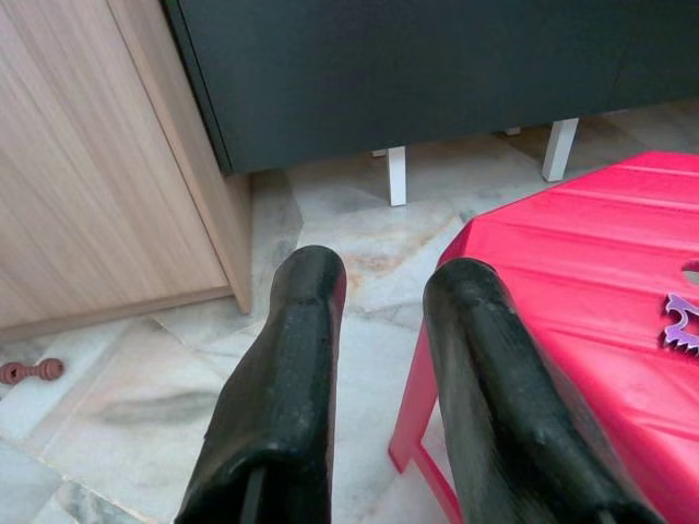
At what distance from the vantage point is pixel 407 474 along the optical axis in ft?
2.057

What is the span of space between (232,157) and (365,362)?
0.437 meters

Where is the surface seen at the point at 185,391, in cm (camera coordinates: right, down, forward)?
(-28.6, 22.7, 75.5)

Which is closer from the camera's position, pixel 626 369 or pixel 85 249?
pixel 626 369

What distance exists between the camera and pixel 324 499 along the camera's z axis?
6.3 centimetres

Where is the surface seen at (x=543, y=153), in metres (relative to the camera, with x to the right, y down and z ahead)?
(0.490, -0.270, 1.145)

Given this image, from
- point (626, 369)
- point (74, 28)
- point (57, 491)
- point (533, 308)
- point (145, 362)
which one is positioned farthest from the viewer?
point (145, 362)

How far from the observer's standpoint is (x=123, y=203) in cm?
65.4

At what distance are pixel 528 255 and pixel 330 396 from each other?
285 mm

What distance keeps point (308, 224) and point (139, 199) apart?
1.434 ft

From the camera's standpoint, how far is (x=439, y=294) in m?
0.095

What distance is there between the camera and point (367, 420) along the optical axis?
2.265 ft

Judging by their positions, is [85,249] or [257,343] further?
[85,249]

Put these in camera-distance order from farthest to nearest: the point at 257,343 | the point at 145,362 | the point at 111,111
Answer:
the point at 145,362 → the point at 111,111 → the point at 257,343

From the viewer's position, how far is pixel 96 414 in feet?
2.425

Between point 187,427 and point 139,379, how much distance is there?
0.143 meters

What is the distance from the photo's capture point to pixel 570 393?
0.064 meters

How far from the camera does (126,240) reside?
2.298ft

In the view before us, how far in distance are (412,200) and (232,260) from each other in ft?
1.554

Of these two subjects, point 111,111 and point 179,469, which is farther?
point 179,469

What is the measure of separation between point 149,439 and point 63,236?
1.122 feet

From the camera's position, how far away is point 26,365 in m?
0.799

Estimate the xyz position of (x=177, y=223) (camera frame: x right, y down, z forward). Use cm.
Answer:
(-27.3, -5.4, 69.3)
